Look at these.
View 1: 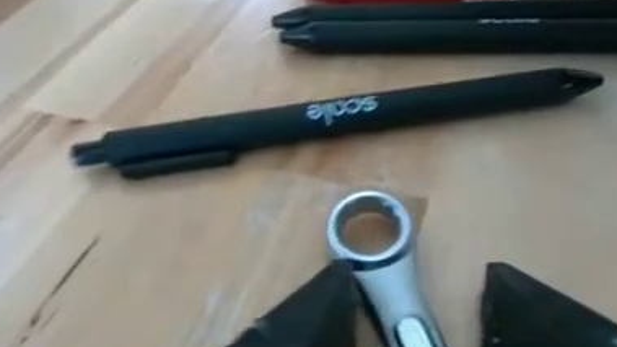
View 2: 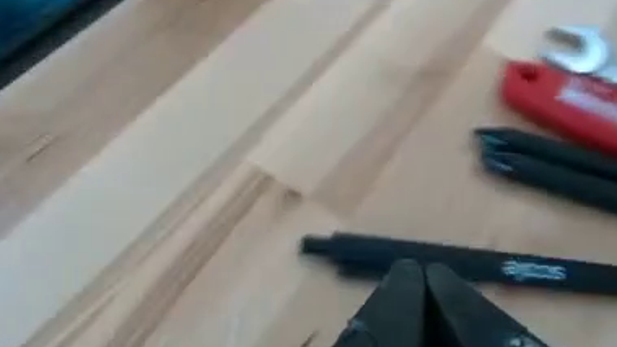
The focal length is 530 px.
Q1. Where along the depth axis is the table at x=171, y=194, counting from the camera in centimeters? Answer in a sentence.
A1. That's 19.0cm.

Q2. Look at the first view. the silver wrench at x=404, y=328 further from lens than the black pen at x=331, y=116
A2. No

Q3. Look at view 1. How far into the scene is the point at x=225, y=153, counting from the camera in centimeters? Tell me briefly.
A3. 13.2cm.

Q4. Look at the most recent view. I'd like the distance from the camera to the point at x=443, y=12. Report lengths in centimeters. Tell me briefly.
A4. Somewhere near 23.2cm.

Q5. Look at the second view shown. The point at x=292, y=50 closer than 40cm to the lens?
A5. Yes

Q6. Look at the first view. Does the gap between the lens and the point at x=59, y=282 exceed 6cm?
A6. Yes

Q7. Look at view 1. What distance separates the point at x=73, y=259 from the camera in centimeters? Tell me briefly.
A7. Close to 12.1cm.

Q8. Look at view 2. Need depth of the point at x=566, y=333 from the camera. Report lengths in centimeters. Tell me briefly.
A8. About 15.5cm from the camera.

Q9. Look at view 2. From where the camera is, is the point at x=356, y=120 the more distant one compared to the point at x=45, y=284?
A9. Yes

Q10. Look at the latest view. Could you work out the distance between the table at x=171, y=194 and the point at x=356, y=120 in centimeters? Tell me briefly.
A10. Around 7.2cm, point to point.

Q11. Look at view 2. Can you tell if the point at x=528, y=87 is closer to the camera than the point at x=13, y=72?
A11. Yes

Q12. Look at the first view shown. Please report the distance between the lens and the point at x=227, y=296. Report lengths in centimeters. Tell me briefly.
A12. About 10.8cm.

